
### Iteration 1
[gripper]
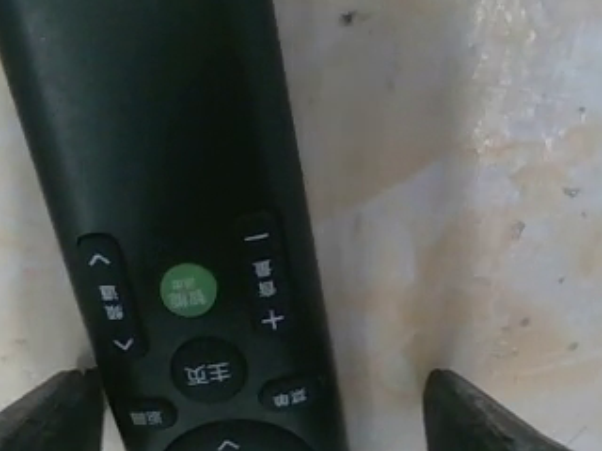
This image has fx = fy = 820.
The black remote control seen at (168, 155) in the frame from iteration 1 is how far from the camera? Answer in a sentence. The distance between the lens and the black remote control seen at (168, 155) in the frame from iteration 1 is 117mm.
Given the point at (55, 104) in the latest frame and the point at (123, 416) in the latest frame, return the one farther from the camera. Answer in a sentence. Between the point at (55, 104) in the latest frame and the point at (123, 416) in the latest frame, the one lying at greater depth is the point at (123, 416) in the latest frame.

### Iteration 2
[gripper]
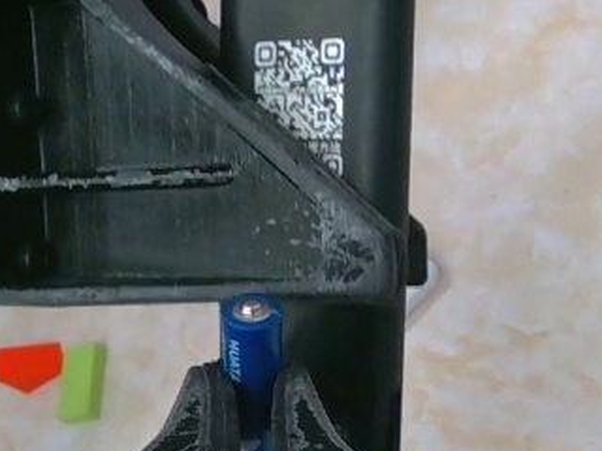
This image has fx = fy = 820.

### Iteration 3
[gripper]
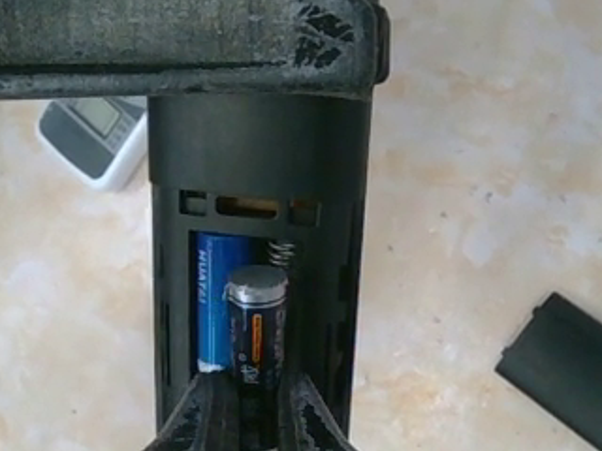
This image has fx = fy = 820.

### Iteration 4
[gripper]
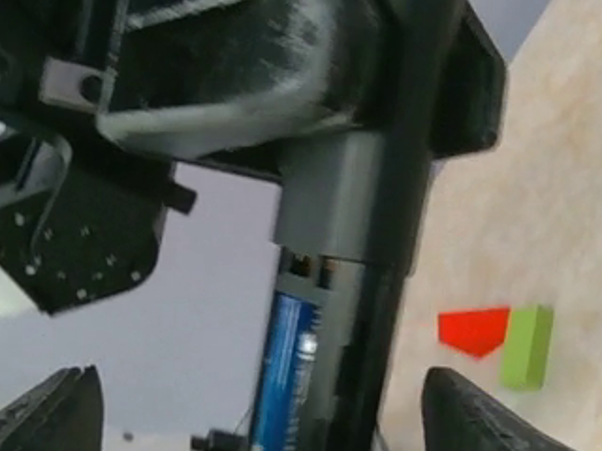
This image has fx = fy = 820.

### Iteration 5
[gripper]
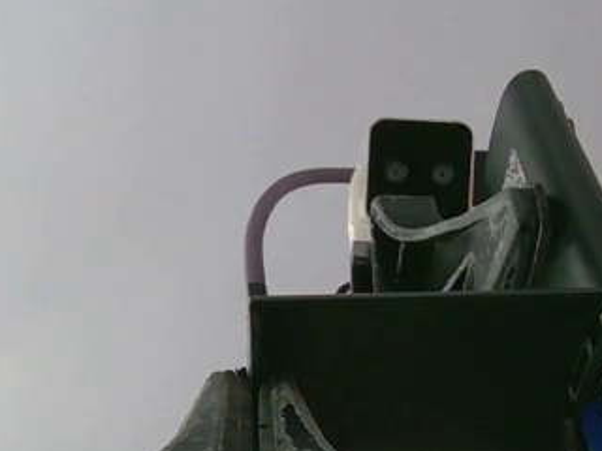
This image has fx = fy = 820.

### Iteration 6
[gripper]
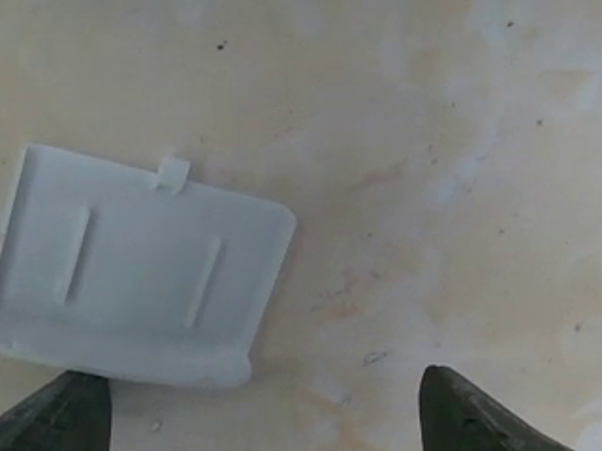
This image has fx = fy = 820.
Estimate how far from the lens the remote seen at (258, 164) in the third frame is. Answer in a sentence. Seen from the camera, the remote seen at (258, 164) in the third frame lies at a depth of 138mm.
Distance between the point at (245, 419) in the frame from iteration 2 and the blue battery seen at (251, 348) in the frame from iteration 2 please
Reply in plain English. Straight-line distance, the point at (245, 419) in the frame from iteration 2 to the blue battery seen at (251, 348) in the frame from iteration 2: 12mm.
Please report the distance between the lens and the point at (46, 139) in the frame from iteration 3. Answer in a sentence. Measured from the camera, the point at (46, 139) in the frame from iteration 3 is 385mm away.
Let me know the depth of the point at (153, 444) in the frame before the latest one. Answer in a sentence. The camera sees the point at (153, 444) in the frame before the latest one at a depth of 716mm.
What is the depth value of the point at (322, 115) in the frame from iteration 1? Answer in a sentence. The point at (322, 115) in the frame from iteration 1 is at a depth of 130mm.
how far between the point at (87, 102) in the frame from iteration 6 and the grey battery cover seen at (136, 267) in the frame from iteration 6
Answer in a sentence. A straight line from the point at (87, 102) in the frame from iteration 6 to the grey battery cover seen at (136, 267) in the frame from iteration 6 would be 31mm long.
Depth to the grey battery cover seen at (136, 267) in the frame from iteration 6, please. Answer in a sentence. Looking through the camera, the grey battery cover seen at (136, 267) in the frame from iteration 6 is about 143mm away.
